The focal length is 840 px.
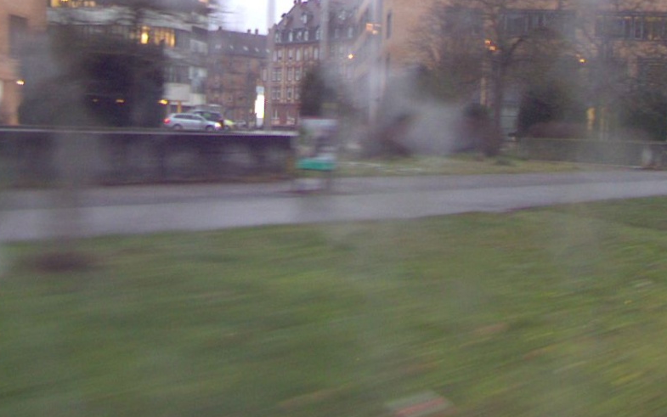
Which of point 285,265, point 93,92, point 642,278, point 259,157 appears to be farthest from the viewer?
point 93,92

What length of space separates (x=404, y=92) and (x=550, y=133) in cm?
858

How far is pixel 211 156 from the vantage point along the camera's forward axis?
15280 mm

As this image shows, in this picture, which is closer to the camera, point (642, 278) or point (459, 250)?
point (642, 278)

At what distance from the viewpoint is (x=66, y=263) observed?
603 centimetres

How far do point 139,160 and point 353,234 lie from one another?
627 centimetres

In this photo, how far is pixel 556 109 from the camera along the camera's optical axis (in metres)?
38.6

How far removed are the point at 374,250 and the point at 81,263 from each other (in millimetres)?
3179

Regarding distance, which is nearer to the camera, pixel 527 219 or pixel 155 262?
pixel 155 262

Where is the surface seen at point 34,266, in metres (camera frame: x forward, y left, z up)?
(6.03, 2.20, -0.42)

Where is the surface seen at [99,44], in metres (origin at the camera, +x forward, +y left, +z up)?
(21.96, 6.31, 4.25)

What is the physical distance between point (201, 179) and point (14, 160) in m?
3.63

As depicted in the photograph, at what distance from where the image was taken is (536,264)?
8312 mm

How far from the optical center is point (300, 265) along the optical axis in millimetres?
7259

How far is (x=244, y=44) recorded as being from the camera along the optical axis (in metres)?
22.0

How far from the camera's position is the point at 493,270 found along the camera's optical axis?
795 centimetres

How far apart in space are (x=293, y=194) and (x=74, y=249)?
738cm

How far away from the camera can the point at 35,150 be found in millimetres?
12686

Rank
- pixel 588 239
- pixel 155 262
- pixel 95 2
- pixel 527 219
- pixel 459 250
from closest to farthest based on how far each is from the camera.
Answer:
1. pixel 155 262
2. pixel 459 250
3. pixel 588 239
4. pixel 527 219
5. pixel 95 2

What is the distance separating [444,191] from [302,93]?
41.3 feet

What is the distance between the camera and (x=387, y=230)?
9606mm

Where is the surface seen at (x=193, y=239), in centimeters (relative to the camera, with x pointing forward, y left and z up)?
(790, 133, -29)

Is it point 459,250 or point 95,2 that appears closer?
point 459,250
